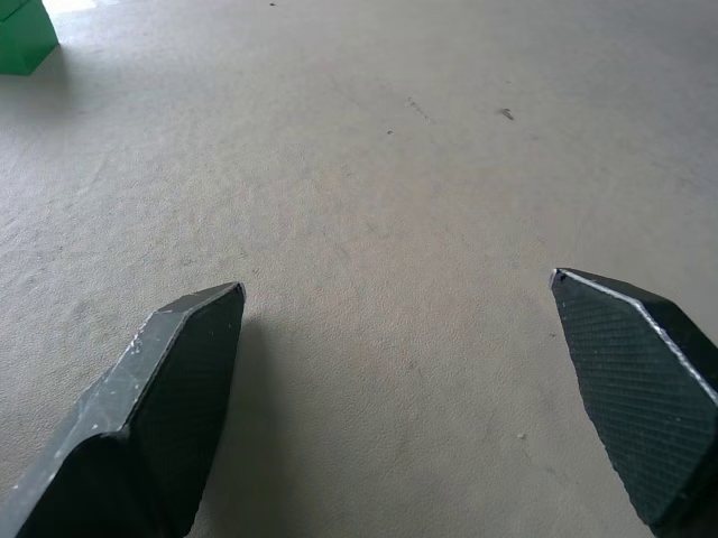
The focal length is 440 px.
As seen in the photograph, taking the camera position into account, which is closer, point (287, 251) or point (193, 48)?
point (287, 251)

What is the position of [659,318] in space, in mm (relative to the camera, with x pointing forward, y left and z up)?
(68, -46, -8)

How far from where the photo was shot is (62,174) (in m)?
0.132

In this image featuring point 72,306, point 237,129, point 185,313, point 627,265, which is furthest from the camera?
point 237,129

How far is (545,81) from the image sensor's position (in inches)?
7.62

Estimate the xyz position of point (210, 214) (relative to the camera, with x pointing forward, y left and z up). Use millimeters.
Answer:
(126, 42, 16)

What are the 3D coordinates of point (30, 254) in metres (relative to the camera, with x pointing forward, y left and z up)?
(0.112, 0.084, 0.004)

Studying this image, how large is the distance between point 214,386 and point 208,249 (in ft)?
0.165

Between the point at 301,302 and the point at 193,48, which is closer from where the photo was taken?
the point at 301,302

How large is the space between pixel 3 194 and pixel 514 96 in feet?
0.598

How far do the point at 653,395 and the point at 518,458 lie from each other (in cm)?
3.1

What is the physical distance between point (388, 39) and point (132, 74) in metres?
0.114

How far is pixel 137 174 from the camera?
0.440 feet

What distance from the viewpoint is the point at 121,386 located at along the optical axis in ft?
0.198

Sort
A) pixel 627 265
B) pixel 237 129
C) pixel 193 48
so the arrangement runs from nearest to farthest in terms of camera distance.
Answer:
pixel 627 265 < pixel 237 129 < pixel 193 48

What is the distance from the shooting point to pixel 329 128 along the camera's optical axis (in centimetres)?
15.7

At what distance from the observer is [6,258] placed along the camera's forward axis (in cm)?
11.0

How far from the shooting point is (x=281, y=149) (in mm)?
147

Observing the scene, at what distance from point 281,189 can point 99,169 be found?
0.185ft

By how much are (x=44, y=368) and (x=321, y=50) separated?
0.542 feet

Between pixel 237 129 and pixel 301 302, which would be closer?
pixel 301 302

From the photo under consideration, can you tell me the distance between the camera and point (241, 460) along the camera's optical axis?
0.085m

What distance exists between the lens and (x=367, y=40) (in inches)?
8.12
